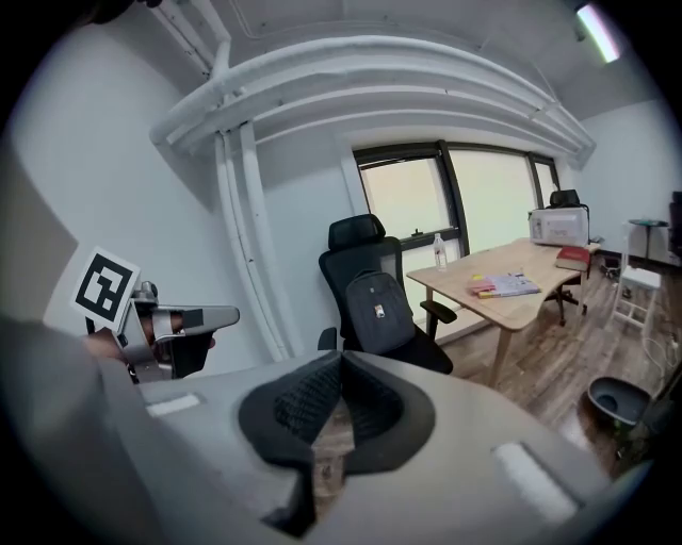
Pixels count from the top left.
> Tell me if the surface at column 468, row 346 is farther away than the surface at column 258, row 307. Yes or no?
yes
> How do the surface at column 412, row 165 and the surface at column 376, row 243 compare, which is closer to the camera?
the surface at column 376, row 243
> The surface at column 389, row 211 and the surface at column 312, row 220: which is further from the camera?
the surface at column 389, row 211
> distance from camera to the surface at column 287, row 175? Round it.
39 inches
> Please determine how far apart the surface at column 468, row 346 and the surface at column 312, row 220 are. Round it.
65 inches
